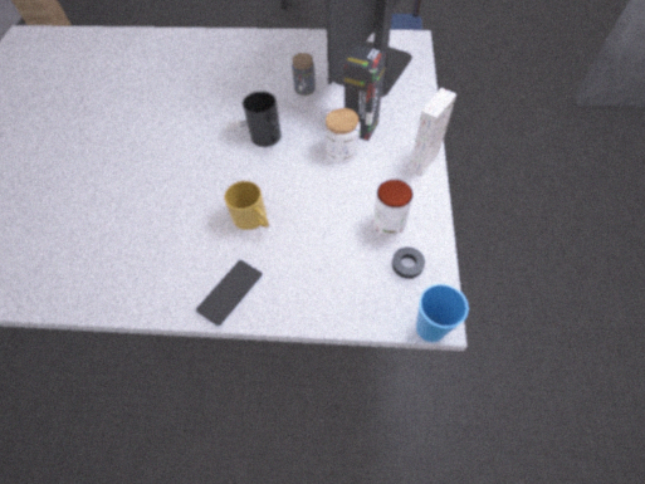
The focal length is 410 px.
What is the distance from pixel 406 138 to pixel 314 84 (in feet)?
1.000

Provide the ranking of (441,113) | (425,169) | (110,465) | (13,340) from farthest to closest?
(13,340), (110,465), (425,169), (441,113)

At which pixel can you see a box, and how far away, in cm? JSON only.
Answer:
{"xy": [365, 87], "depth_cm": 91.9}

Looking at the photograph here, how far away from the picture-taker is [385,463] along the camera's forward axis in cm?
135.3

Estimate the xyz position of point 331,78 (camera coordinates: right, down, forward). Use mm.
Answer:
(21, -382, 963)

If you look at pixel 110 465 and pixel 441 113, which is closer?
pixel 441 113

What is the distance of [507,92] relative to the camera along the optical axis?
231.4cm

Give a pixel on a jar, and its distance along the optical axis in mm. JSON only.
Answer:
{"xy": [341, 136], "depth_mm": 930}

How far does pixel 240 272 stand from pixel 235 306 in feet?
0.249

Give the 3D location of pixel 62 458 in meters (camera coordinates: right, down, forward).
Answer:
(-0.890, 0.741, 1.397)

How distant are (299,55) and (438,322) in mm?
767

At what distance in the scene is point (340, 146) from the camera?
0.953m

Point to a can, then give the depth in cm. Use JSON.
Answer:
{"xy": [392, 206], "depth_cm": 80.3}

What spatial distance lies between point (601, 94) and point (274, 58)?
6.188 feet

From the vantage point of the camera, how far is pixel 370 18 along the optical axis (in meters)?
1.025

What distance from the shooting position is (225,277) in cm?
84.4

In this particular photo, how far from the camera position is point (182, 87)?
1187mm

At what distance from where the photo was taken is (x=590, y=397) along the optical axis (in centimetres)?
143.8

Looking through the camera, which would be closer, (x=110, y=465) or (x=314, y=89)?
(x=314, y=89)

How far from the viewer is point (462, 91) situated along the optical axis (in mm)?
2332
